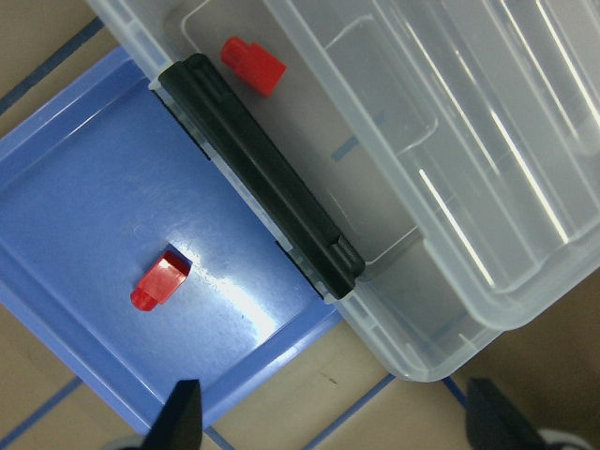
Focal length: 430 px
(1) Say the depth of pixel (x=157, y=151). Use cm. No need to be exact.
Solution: It's 42 cm away.
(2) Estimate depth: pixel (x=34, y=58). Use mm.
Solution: About 389 mm.
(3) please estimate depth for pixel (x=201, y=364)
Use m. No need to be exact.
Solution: 0.46 m.
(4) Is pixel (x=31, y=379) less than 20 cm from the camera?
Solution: No
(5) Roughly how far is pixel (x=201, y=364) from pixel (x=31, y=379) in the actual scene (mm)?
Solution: That's roughly 168 mm.
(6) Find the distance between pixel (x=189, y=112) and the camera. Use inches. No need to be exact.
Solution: About 10 in.
